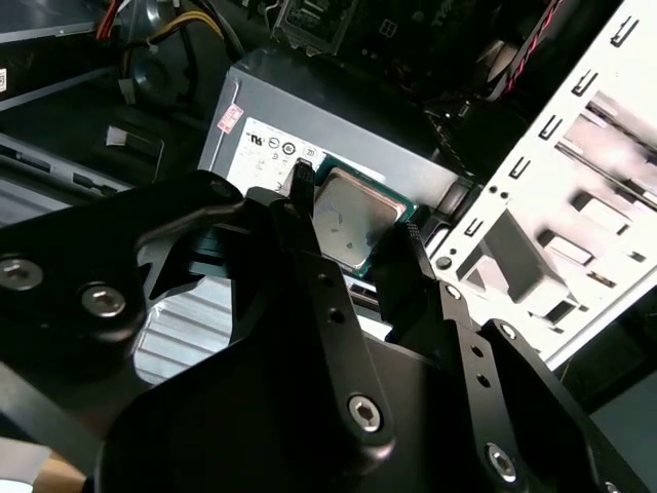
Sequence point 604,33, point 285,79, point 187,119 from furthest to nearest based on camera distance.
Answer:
point 187,119
point 285,79
point 604,33

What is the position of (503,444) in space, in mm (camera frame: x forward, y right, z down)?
(72, 31, 36)

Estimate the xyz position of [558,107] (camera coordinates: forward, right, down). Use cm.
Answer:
(18.2, 10.5, -6.2)

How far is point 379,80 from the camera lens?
32.6cm

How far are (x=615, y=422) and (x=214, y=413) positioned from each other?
86.88 inches

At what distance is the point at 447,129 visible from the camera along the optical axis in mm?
310

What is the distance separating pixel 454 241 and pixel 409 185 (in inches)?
1.56

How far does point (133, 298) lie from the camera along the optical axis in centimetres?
6.7

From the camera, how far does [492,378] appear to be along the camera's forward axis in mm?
88

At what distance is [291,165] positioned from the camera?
21.7 cm

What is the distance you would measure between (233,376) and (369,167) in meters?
0.166

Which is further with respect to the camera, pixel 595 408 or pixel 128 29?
pixel 595 408

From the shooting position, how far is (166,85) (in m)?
0.341

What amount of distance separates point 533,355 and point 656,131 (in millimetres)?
363

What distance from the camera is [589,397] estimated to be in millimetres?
1798

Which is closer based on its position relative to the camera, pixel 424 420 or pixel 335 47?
pixel 424 420

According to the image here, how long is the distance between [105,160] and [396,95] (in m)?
0.224

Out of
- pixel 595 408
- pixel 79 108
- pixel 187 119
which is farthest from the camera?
pixel 595 408

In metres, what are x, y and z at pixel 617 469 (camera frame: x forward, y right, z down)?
(0.082, 0.059, 0.046)

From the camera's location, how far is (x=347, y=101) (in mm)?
241

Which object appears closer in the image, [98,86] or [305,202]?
[305,202]

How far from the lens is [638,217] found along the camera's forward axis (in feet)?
1.297

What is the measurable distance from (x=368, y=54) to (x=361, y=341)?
0.950 feet
